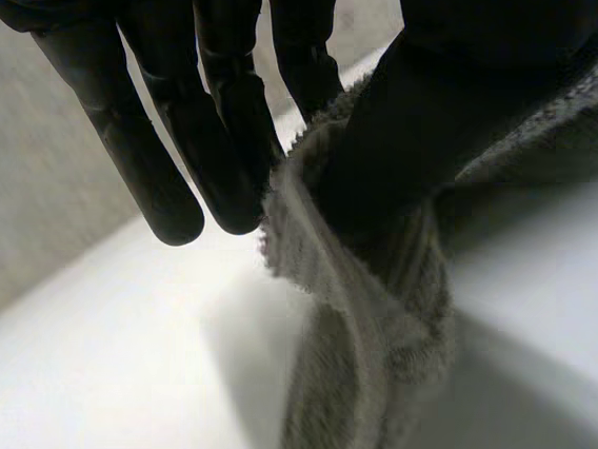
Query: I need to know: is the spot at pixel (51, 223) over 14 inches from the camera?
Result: yes
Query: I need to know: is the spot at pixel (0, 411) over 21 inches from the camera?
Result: no
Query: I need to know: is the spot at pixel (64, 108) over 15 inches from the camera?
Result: yes
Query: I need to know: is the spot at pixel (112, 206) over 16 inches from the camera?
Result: yes
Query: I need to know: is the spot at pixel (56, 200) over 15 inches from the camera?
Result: yes
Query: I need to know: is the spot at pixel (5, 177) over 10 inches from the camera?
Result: yes
